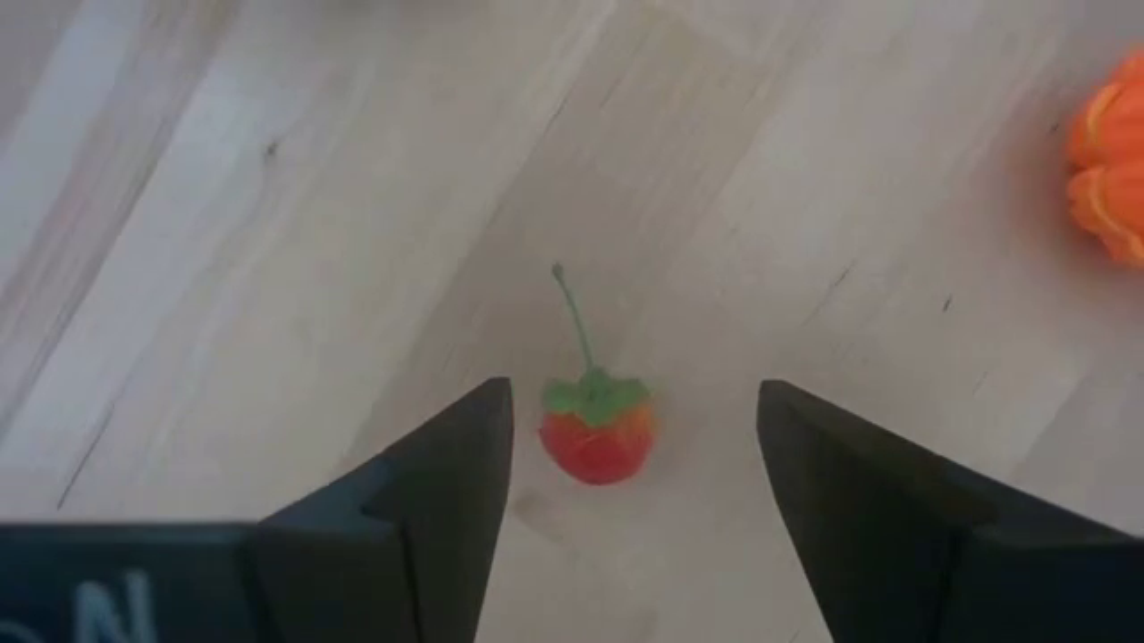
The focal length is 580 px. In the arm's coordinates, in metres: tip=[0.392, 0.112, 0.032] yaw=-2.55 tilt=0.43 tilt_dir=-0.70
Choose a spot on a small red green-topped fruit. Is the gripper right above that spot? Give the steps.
Small red green-topped fruit: pixel (596, 429)
Where the gripper would land: (628, 400)
Gap right in the image: about -0.007 m
Gap up in the image: about -0.006 m
Image right, in the arm's axes = (cos(yaw), sin(yaw)) = (cos(-2.55), sin(-2.55)) = (-0.830, -0.558)
Image up, in the arm's axes = (-sin(yaw), cos(yaw)) = (0.558, -0.830)
Move = gap right * image right + gap up * image up = -0.007 * (-0.830, -0.558) + (-0.006) * (0.558, -0.830) = (0.002, 0.009) m
Target = tip + move = (0.392, 0.112) + (0.002, 0.009) = (0.394, 0.121) m
Distance to move = sqrt(0.002^2 + 0.009^2) = 0.009 m
Lined up (within 0.02 m)? 0.009 < 0.02, so yes
